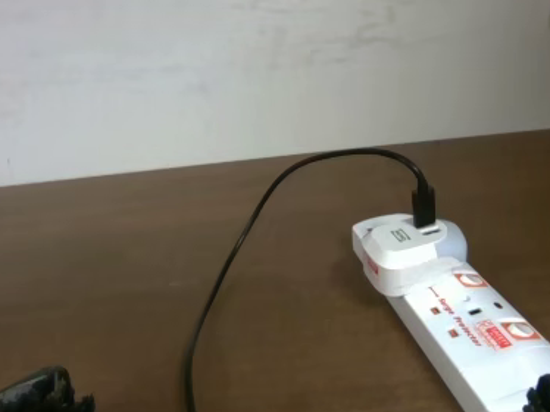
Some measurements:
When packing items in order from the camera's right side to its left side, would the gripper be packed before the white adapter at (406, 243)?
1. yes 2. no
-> 2
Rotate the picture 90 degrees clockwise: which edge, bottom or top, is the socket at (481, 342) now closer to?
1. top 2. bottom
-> 2
